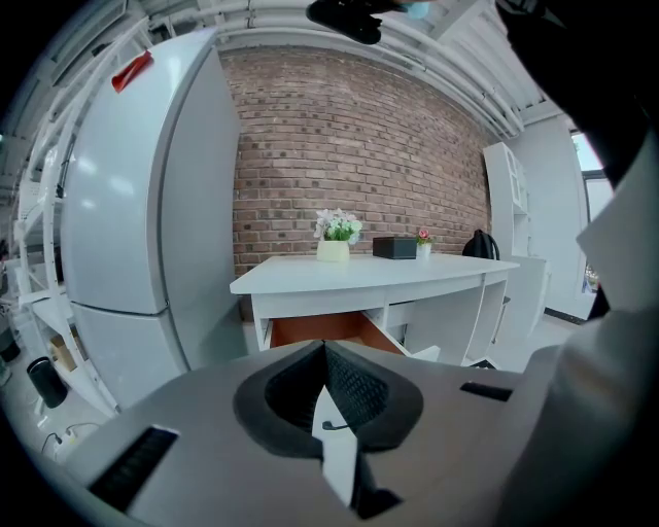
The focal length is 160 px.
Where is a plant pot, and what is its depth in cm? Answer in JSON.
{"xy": [331, 251], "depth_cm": 56.2}
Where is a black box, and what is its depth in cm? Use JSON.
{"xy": [392, 247], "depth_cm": 62.4}
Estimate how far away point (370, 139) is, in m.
0.848
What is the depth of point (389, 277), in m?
0.327
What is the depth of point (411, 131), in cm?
90.4
